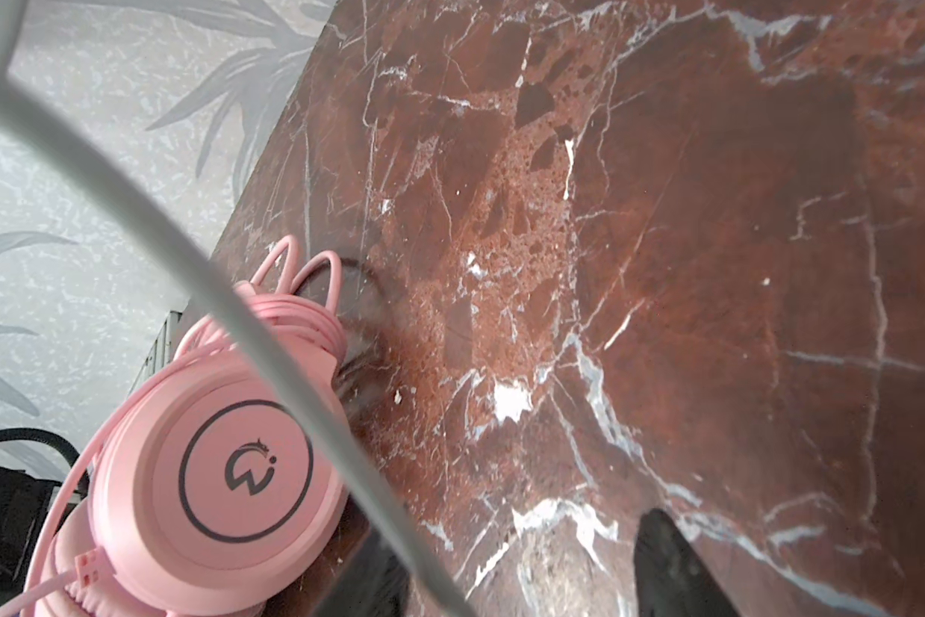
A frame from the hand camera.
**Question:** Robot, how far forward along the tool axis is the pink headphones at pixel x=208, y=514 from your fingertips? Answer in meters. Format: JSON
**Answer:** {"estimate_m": 0.073}

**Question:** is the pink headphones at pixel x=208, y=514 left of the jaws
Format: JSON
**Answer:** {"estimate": true}

